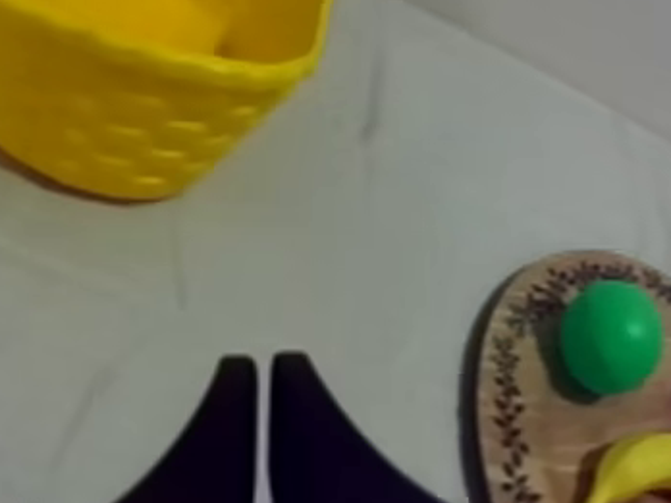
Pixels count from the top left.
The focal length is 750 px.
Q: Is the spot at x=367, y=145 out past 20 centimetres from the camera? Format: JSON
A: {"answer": true}
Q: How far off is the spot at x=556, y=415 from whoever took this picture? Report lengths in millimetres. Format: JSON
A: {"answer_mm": 434}
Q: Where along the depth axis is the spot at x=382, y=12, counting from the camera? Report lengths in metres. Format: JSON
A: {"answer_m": 0.637}
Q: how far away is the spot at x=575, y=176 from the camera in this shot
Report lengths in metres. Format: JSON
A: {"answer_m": 0.610}
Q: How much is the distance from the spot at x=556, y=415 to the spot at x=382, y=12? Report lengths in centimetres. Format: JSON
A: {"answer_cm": 38.2}
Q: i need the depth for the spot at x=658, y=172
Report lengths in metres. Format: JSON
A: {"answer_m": 0.683}
